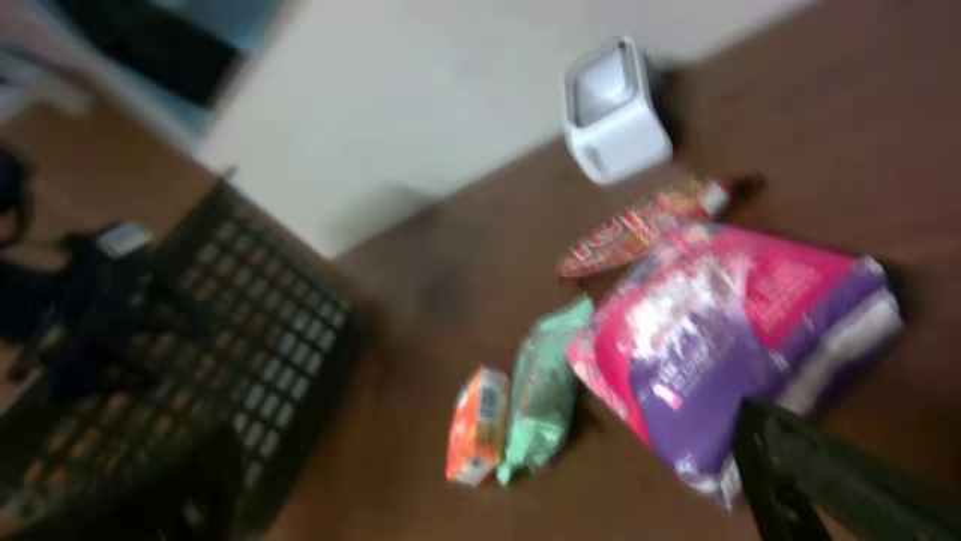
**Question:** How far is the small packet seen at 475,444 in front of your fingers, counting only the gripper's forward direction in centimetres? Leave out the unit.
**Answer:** 18.5

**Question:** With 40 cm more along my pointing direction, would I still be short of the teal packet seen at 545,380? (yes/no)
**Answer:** No

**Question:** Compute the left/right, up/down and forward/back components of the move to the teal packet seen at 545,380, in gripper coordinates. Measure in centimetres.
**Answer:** 4.5 to the right, 13.2 down, 19.3 forward

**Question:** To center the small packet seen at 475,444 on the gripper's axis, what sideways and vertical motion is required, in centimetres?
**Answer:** 0.2 to the left, 18.0 down

